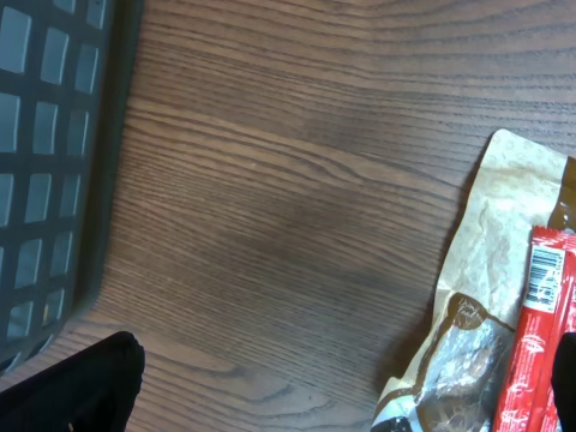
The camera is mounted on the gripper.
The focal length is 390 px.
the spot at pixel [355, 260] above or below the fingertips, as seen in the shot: above
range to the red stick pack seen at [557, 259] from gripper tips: 15.5 centimeters
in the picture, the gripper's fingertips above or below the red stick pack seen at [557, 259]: below
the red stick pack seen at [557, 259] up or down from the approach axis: down
